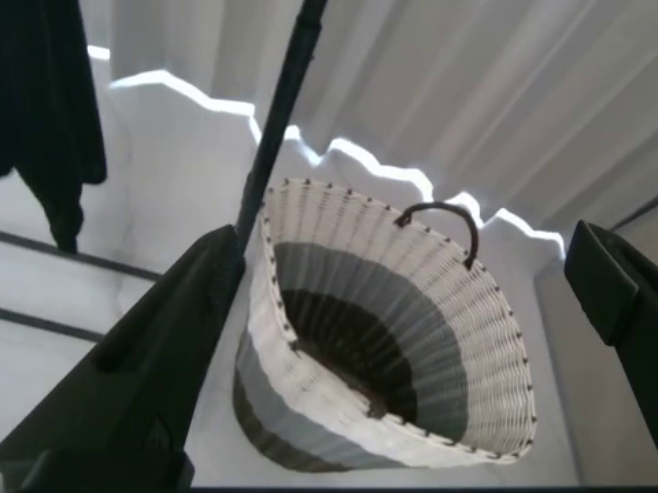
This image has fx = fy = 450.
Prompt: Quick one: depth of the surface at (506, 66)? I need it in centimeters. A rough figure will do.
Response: Estimated at 118 cm.

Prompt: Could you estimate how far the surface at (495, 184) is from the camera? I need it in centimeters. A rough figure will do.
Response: Roughly 153 cm.

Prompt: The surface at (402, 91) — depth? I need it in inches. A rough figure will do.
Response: It's roughly 51 in from the lens.

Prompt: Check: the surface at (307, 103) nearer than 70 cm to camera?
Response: no

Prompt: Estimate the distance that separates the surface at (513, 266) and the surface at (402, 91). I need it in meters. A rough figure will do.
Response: Close to 0.72 m.

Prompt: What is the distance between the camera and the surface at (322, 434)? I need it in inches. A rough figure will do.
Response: 27 in from the camera.

